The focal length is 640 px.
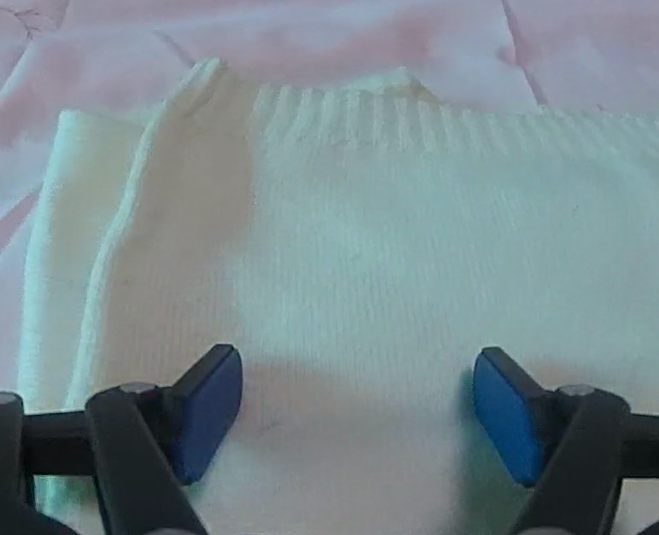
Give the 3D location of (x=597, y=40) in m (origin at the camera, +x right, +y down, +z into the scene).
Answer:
(0.151, -0.126, 0.319)

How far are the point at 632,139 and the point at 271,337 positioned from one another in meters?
0.18

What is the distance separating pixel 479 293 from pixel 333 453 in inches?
2.73

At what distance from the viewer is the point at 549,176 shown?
0.757 feet

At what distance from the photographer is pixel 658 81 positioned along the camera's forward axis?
298mm

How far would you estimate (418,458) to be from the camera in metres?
0.15

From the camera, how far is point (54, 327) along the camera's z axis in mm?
166

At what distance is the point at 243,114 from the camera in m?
0.24

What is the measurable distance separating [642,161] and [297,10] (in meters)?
0.18

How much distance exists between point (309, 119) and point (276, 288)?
0.08 meters

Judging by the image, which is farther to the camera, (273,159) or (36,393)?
(273,159)

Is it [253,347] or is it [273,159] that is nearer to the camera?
[253,347]

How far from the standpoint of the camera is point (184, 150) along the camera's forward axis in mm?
221

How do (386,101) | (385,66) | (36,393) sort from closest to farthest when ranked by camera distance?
(36,393) → (386,101) → (385,66)

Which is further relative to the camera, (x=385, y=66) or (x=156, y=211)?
(x=385, y=66)

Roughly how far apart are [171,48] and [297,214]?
121 millimetres

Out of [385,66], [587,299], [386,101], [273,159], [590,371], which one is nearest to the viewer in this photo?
[590,371]

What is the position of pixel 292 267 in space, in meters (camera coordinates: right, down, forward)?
(-0.011, 0.000, 0.194)

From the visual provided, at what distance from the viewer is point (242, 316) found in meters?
0.18

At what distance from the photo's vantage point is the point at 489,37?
11.96 inches

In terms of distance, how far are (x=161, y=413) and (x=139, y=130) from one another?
0.486ft

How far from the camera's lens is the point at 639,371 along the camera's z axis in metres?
0.17

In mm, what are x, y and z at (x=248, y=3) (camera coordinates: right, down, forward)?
(-43, -137, 311)
